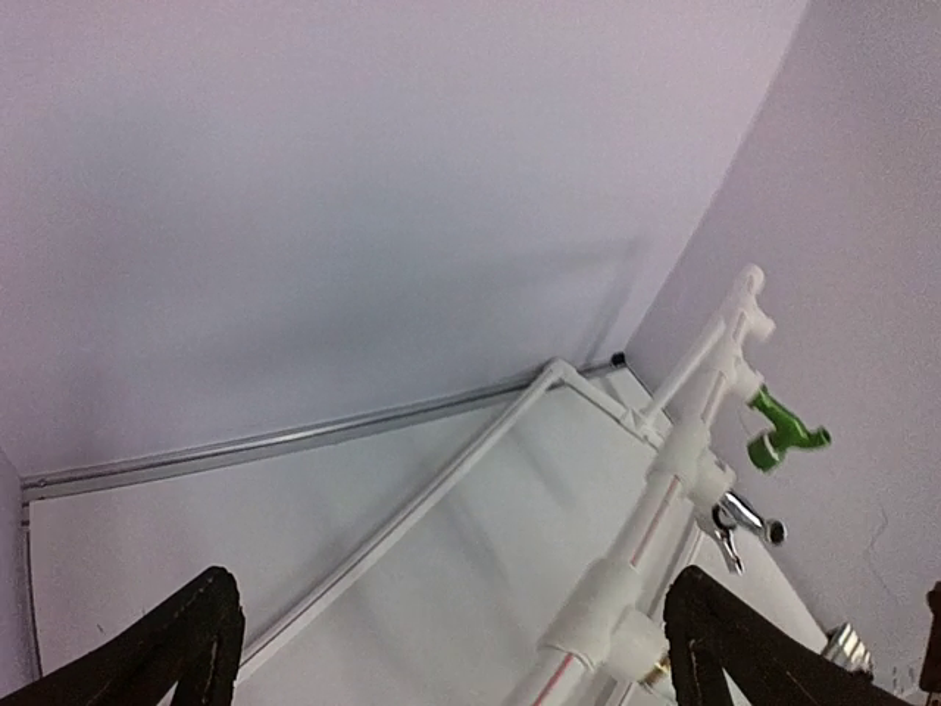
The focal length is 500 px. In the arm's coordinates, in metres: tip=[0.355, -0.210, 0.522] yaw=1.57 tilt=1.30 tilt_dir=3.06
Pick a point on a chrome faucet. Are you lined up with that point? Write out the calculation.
Chrome faucet: pixel (737, 522)
Spot straight below the gripper: below the image
Offset right in the image ≈ 0.261 m
Offset up in the image ≈ 0.118 m
Image right, in the arm's axes = (cos(yaw), sin(yaw)) = (cos(1.57), sin(1.57)) = (0.001, 1.000)
Image up, in the arm's axes = (-sin(yaw), cos(yaw)) = (-1.000, 0.001)
Move = offset right · image right + offset up · image up = 0.261 · (0.001, 1.000) + 0.118 · (-1.000, 0.001) = (-0.118, 0.261) m
Target = tip + move = (0.355, -0.210) + (-0.118, 0.261) = (0.237, 0.051) m
Distance to move = √((-0.118)² + 0.261²) = 0.286 m
Lined up (within 0.02 m)? 0.286 ≥ 0.02, so no
